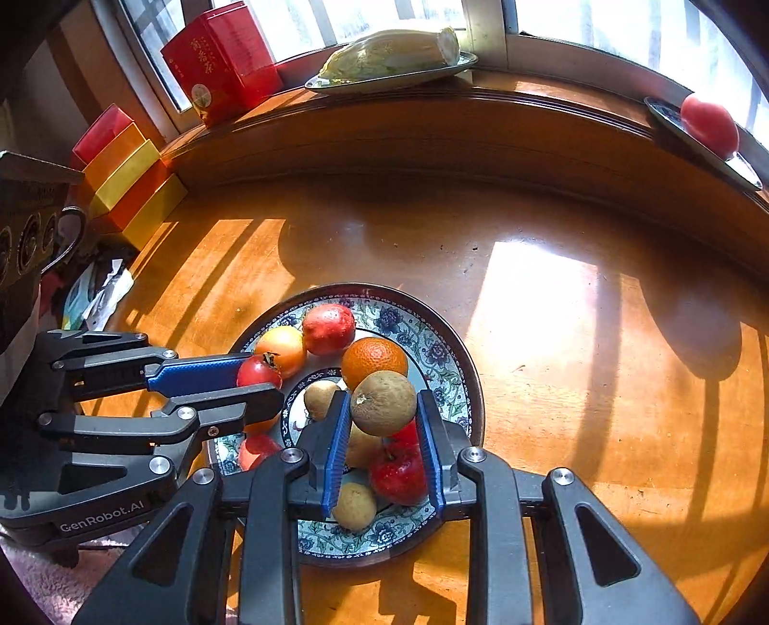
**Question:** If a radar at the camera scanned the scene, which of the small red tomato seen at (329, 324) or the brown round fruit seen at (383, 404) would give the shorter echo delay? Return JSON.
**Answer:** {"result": "the brown round fruit"}

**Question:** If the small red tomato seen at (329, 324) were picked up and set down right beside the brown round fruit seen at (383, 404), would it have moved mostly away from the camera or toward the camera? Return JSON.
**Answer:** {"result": "toward the camera"}

